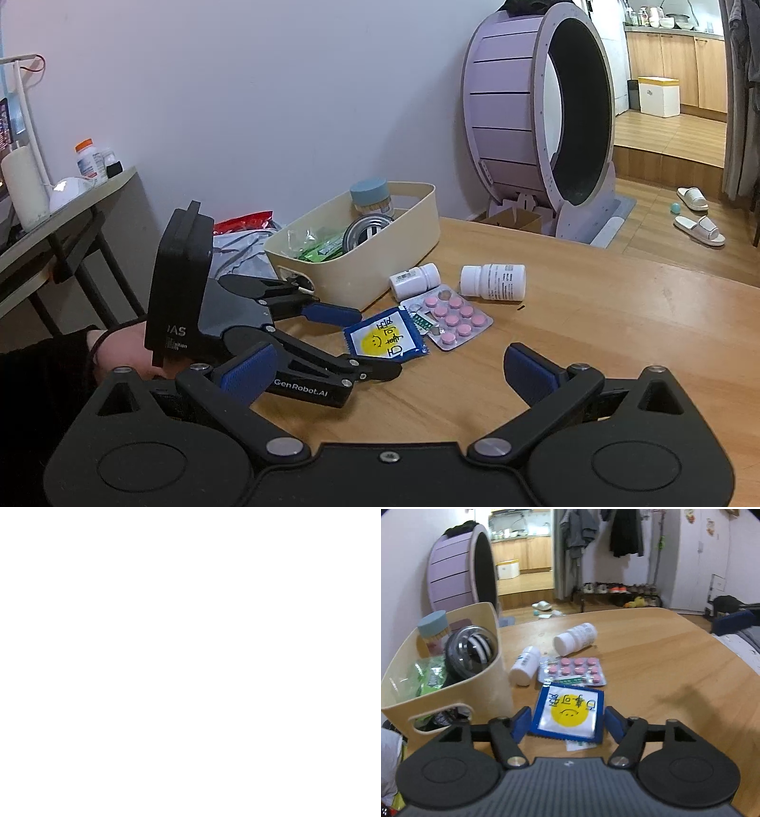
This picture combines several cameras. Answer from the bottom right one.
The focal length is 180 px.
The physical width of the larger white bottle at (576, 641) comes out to 0.03 m.
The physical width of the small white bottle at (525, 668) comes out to 0.03 m.
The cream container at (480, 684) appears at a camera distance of 0.11 m.
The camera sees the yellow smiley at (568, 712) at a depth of 0.16 m.
